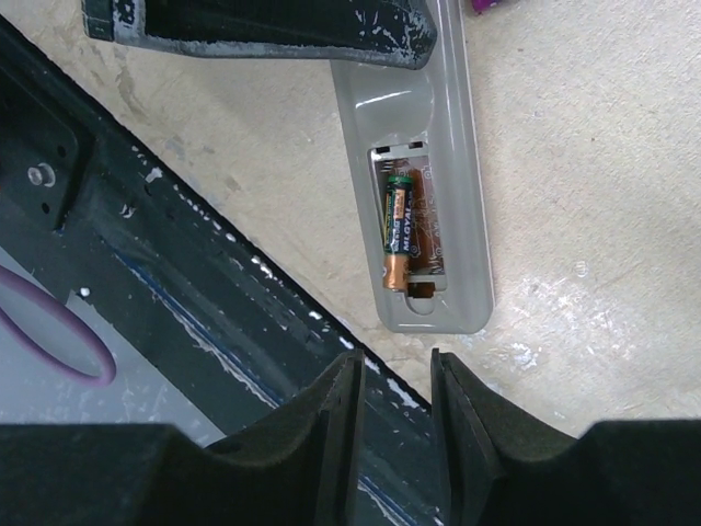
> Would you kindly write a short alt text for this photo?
A grey device with an open battery compartment lies on a pale, worn surface in front of a dark gripper.
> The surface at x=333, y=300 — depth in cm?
23.2 cm
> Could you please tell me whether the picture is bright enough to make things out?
Yes, it's bright enough.
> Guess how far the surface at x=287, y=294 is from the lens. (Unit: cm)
24.0 cm
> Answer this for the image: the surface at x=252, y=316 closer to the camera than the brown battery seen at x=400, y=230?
no
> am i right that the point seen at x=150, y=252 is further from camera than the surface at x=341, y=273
yes
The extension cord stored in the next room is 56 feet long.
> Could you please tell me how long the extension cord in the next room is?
56 feet
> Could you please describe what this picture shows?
It shows a pale surface with a grey device whose battery compartment is open, a scuffed dark frame running diagonally, part of a purple loop at the left, and black gripper fingers at the bottom.
